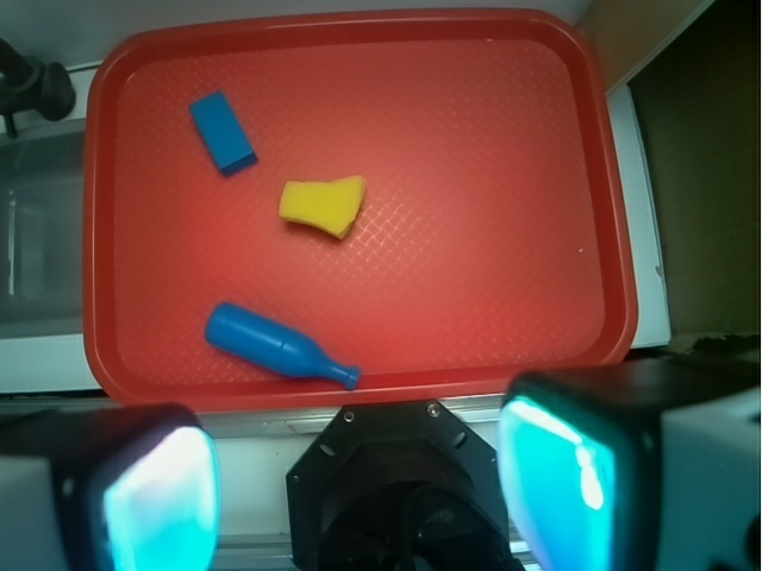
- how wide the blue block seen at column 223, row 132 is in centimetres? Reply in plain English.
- The width across the blue block seen at column 223, row 132 works out to 2.9 centimetres.
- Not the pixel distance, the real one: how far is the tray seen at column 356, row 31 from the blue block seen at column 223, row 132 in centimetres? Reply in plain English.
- From the tray seen at column 356, row 31 to the blue block seen at column 223, row 132 it is 13.0 centimetres.
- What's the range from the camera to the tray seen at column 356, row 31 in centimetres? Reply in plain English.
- The distance from the camera to the tray seen at column 356, row 31 is 29.5 centimetres.
